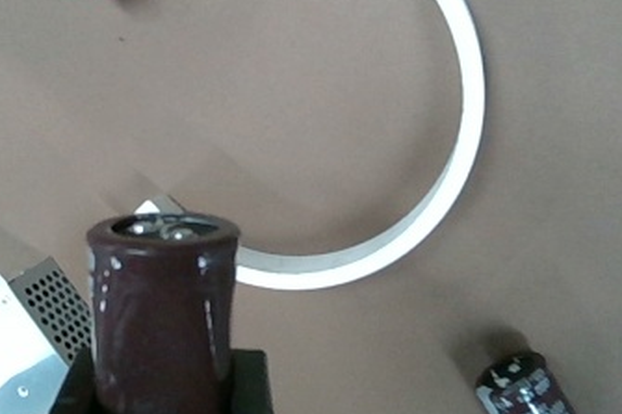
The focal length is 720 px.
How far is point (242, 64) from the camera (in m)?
0.318
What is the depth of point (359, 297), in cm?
32.0
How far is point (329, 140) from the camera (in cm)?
31.1
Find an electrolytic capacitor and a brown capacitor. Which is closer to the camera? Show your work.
Electrolytic capacitor: at (528, 405), depth ~ 27.5 cm
Brown capacitor: at (164, 270), depth ~ 12.7 cm
Depths: 12.7 < 27.5
Closer to the camera: brown capacitor
